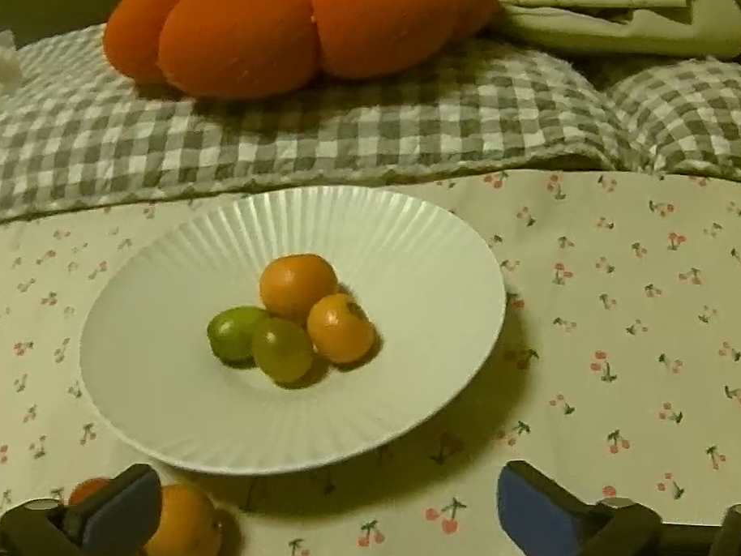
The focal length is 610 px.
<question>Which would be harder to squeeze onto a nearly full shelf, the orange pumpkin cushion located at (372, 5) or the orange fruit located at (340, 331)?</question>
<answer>The orange pumpkin cushion.</answer>
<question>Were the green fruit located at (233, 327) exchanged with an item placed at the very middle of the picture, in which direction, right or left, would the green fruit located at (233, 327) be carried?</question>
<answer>Right.</answer>
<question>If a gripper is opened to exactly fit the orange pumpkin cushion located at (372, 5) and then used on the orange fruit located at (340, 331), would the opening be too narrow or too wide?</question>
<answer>Too wide.</answer>
